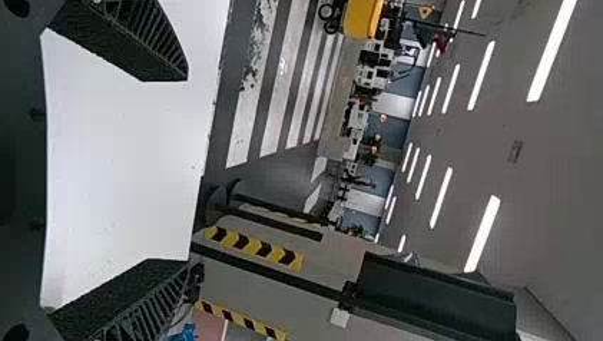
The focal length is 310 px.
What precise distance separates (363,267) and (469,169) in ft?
13.673

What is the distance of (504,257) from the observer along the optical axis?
315.0cm

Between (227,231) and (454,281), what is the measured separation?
163.4 centimetres

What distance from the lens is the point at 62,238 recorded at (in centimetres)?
34.9

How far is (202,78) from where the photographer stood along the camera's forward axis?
52.7 centimetres

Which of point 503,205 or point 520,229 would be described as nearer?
point 520,229

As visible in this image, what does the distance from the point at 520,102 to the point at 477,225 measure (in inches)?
64.43

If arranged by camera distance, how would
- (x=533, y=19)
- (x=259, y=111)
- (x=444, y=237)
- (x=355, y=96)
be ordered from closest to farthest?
(x=259, y=111) < (x=533, y=19) < (x=444, y=237) < (x=355, y=96)

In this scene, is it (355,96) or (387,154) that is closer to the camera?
(355,96)

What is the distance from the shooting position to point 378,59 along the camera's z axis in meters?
8.694

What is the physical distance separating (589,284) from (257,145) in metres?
2.748

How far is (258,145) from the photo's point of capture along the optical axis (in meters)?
3.078

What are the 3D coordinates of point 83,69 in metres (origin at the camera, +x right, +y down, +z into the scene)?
(-0.223, -0.104, 0.320)

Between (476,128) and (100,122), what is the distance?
5.776m

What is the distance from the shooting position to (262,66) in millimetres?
2640

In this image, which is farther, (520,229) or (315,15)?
(315,15)

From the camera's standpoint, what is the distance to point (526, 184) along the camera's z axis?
3141 millimetres

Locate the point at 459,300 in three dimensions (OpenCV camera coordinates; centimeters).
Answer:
(73.3, 60.4, 142.7)

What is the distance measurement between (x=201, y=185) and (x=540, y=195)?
9.829 feet

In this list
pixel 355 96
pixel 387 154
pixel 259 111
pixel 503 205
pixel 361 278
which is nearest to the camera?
pixel 361 278

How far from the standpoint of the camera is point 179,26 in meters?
0.436

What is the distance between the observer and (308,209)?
7.615 metres

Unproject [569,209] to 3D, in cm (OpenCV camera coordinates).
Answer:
(212.6, 31.3, 241.0)
